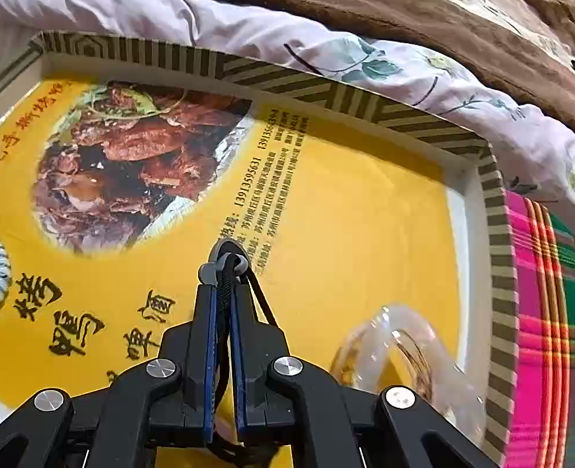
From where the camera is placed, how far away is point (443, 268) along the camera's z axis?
0.184m

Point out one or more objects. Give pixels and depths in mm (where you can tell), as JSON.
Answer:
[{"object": "grey charm", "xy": [221, 258], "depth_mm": 125}, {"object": "clear bangle", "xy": [384, 339]}]

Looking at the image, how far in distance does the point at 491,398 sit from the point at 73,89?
30.8cm

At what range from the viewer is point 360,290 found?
0.549ft

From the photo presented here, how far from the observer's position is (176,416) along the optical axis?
6.8 centimetres

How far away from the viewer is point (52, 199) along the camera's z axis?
6.24 inches

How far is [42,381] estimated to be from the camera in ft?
0.377

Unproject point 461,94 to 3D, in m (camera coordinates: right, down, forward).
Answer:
(0.223, -0.163, 0.386)

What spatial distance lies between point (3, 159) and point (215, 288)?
0.168 metres

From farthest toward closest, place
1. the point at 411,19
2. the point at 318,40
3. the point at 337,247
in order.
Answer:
the point at 411,19
the point at 318,40
the point at 337,247

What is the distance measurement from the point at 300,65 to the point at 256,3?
13.0 cm

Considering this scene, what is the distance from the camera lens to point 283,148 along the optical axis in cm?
20.6

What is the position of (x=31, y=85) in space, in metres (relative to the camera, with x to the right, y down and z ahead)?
(-0.189, -0.111, 0.203)

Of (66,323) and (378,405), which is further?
(66,323)

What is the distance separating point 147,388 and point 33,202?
0.470 ft

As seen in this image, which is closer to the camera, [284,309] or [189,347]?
[189,347]

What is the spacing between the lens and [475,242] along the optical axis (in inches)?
7.43

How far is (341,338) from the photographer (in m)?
0.153
